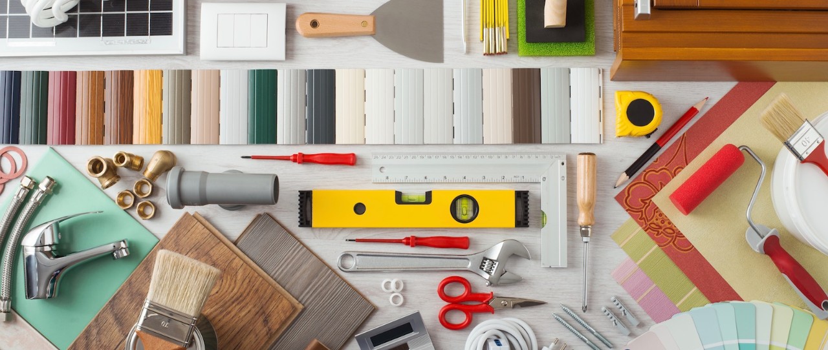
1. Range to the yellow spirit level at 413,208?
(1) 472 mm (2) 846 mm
(2) 846 mm
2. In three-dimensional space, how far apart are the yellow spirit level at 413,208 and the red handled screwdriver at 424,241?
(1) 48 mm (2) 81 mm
(1) 48 mm
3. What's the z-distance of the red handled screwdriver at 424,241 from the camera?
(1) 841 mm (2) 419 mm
(1) 841 mm
